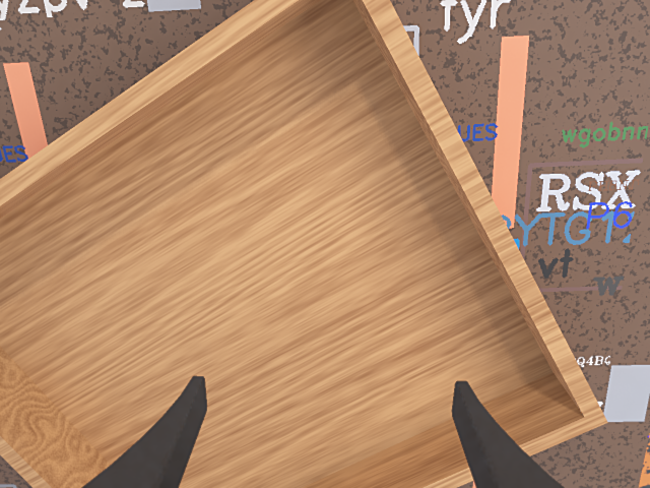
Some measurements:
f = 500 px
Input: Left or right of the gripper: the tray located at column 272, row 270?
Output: left
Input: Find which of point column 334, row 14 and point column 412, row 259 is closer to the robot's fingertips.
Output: point column 412, row 259
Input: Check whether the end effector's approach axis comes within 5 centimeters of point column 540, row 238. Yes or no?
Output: no
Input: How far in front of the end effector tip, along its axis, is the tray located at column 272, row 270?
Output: 10.7 centimeters
